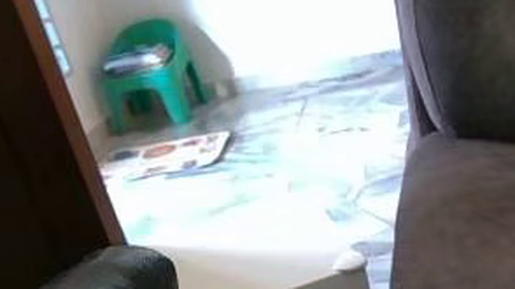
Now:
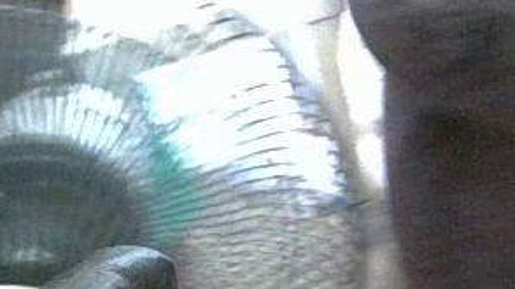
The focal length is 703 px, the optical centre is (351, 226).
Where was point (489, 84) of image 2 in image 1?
out of view
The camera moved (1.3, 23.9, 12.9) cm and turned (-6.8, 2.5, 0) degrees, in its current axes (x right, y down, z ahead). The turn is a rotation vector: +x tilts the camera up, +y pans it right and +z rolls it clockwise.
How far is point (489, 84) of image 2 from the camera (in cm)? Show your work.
Match in image 1: out of view, so can't triangulate
Estimated depth ~ 20.0 cm
